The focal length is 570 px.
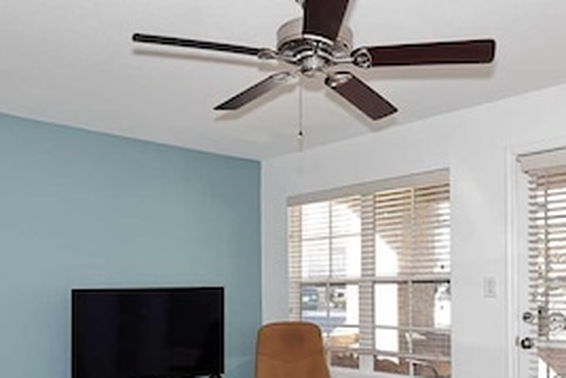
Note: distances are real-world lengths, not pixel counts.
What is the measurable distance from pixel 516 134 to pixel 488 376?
1517mm

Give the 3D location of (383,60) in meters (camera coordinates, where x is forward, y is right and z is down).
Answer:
(2.01, 0.35, -0.43)

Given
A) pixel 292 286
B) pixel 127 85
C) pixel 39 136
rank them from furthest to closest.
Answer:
pixel 292 286 > pixel 39 136 > pixel 127 85

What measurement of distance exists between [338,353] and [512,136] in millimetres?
2096

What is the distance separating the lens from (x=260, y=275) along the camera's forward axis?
202 inches

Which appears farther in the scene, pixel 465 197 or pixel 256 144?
pixel 256 144

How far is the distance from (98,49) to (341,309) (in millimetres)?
2637

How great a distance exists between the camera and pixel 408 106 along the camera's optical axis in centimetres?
369

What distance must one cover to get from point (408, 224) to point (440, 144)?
610 millimetres

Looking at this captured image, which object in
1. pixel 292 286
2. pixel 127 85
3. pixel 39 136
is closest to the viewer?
pixel 127 85

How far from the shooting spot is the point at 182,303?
4239 millimetres

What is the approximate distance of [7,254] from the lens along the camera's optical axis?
373 centimetres

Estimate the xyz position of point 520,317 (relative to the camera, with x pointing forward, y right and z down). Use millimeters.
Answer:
(3304, 1450, 791)

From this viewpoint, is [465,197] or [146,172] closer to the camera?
[465,197]

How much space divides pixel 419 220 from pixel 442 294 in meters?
0.55

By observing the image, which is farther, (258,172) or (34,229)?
(258,172)

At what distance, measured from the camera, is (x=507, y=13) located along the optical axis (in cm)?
246

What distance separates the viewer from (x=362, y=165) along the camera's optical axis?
14.4 feet

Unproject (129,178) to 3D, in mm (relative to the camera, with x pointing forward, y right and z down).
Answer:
(4392, -1144, -51)

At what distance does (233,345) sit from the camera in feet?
15.7

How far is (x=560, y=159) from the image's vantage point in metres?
3.22

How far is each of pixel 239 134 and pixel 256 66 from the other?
1340 mm

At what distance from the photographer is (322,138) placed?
4466 mm
